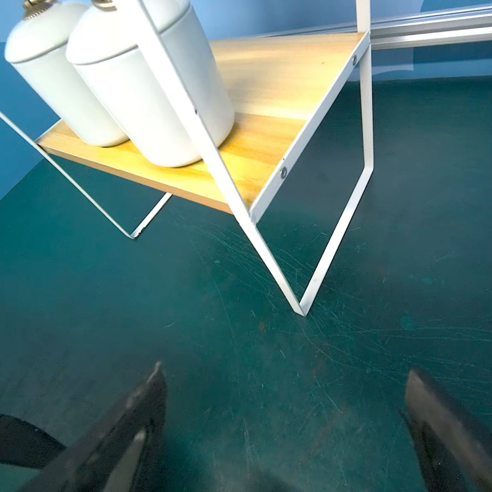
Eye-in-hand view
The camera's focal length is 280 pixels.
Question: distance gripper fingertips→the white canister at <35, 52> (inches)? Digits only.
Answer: 10.1

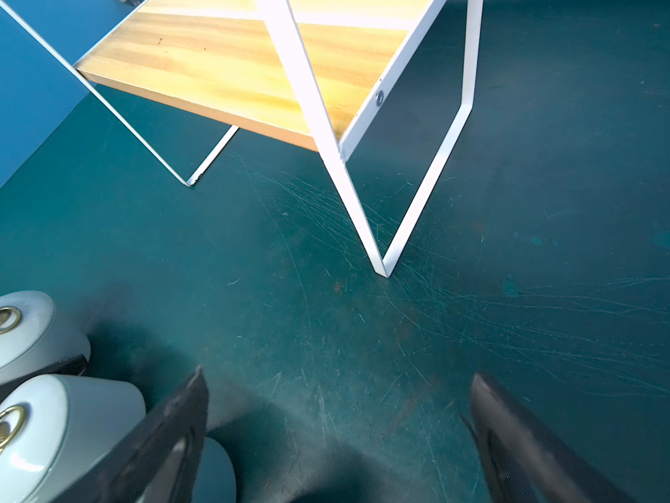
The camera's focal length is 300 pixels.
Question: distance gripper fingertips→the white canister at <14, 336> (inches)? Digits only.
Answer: 12.0

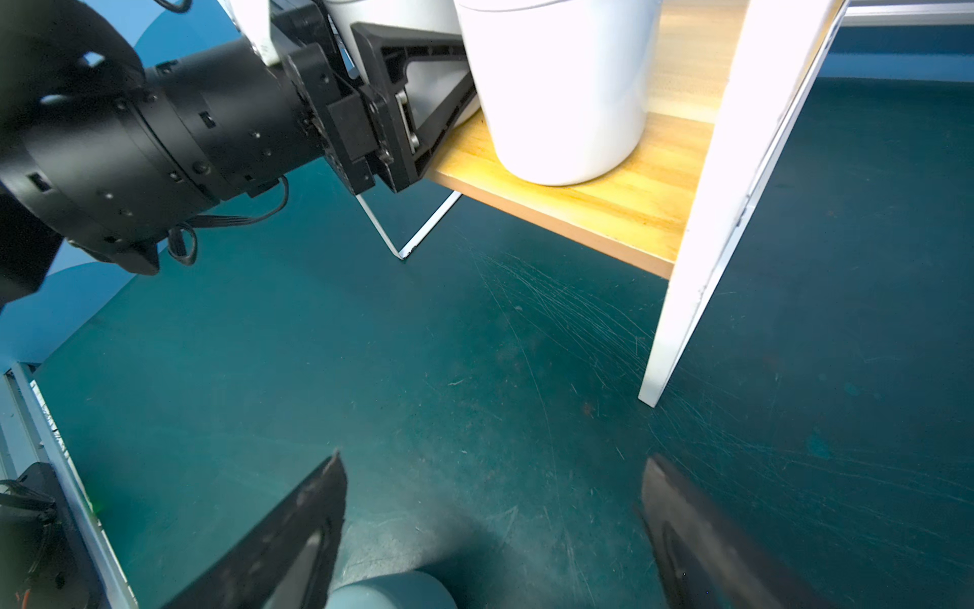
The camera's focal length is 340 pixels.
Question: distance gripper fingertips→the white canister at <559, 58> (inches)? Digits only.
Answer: 5.2

